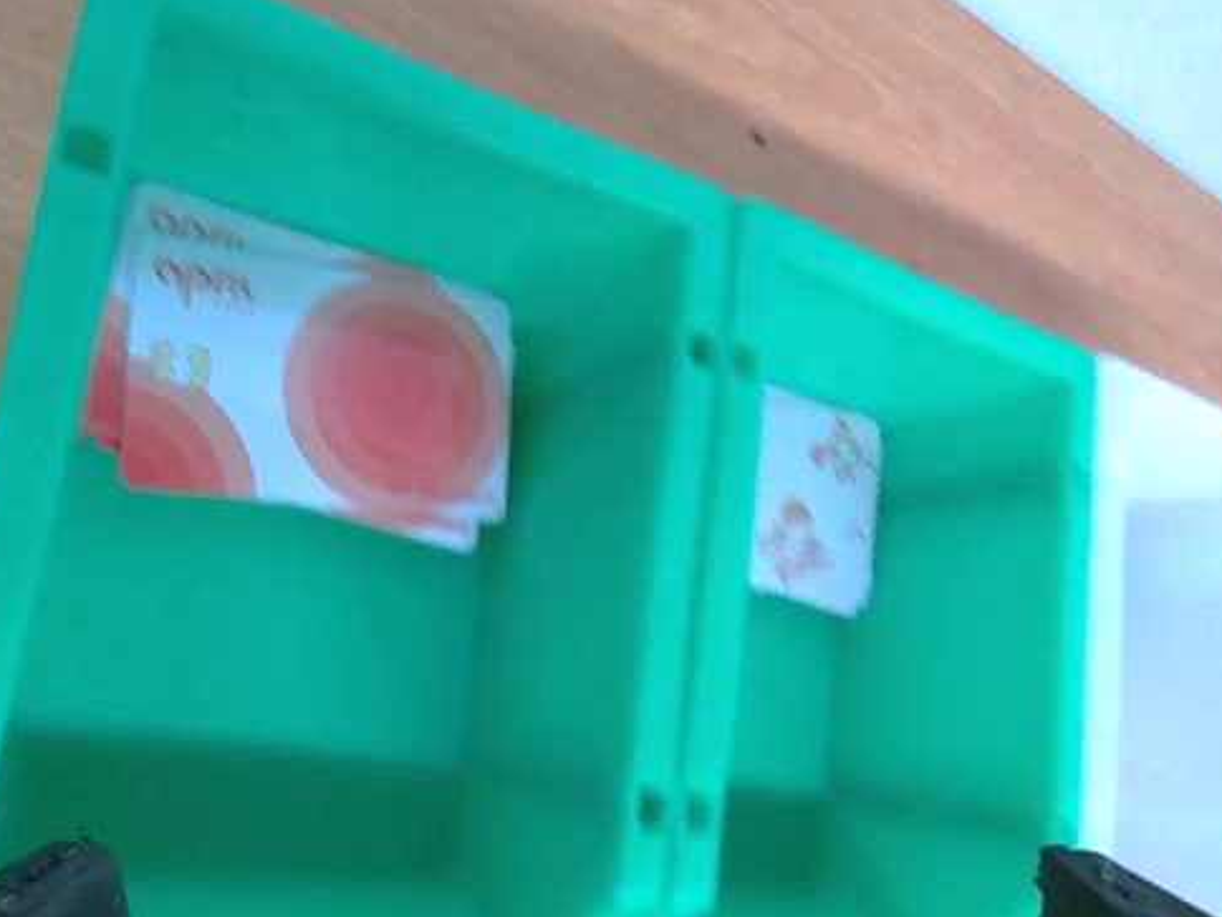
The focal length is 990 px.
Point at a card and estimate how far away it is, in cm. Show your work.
Location: (816, 450)
Edges: (808, 602), (824, 405)
Size in pixels = sqrt((824 - 808)**2 + (602 - 405)**2) = 198 px
True size ~ 5.8 cm
Distance from the camera = focal length * true size / size in pixels = 990 * 5.8 / 198 = 29.0 cm
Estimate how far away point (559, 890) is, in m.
0.195
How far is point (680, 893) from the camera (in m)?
0.183
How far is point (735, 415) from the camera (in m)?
0.197
